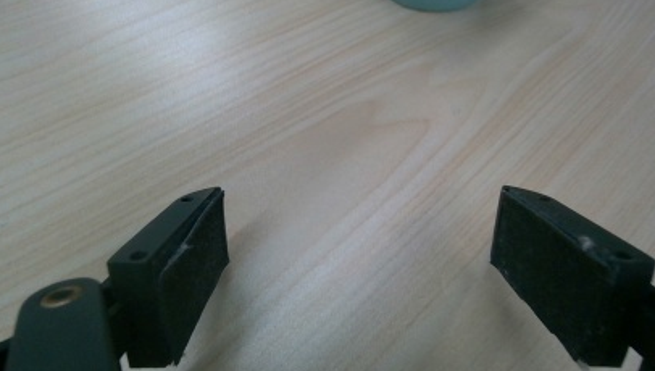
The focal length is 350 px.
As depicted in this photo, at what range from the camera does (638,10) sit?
0.197m

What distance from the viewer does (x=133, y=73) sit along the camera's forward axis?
0.148m

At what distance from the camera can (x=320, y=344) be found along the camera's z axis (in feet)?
0.318

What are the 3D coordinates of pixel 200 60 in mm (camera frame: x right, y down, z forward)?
(-57, -56, 155)

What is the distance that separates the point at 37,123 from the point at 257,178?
0.088m

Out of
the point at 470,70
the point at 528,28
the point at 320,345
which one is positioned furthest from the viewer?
the point at 528,28

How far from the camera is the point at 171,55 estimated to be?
156 millimetres

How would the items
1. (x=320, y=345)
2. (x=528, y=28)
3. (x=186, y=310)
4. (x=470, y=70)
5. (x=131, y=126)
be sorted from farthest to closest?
(x=528, y=28), (x=470, y=70), (x=131, y=126), (x=320, y=345), (x=186, y=310)

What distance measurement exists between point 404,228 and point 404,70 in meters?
0.080

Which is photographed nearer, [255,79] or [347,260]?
[347,260]

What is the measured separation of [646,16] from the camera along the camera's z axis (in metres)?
0.193

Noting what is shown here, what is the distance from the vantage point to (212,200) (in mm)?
84

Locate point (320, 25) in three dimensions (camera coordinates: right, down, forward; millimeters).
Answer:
(-4, -80, 174)

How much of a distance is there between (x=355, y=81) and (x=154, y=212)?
0.317ft

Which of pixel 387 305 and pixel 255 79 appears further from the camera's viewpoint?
pixel 255 79

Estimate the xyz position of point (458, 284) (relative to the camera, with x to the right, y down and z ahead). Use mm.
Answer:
(41, 31, 108)

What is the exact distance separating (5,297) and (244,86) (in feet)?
0.345

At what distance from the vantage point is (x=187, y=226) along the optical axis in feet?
0.242

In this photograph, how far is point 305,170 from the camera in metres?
0.128

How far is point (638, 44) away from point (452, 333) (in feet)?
0.613

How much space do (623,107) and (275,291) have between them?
0.169m

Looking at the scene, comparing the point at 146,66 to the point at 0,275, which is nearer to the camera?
the point at 0,275

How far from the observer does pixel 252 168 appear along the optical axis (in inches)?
4.98
